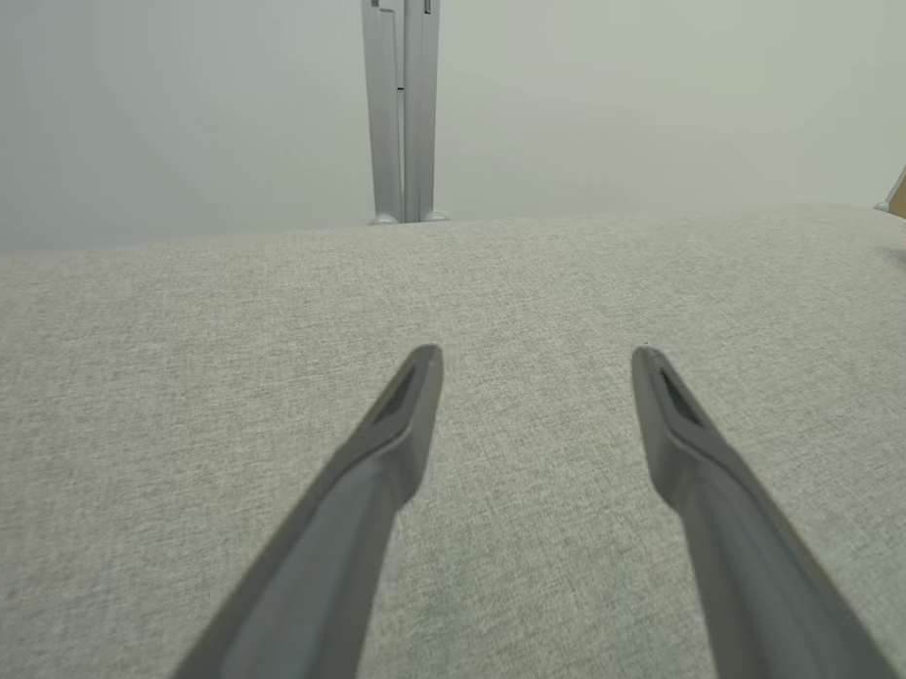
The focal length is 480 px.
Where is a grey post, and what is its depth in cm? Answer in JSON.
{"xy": [401, 108], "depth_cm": 54.8}
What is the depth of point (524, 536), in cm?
14.6
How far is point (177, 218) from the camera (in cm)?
52.2
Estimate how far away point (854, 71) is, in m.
0.752
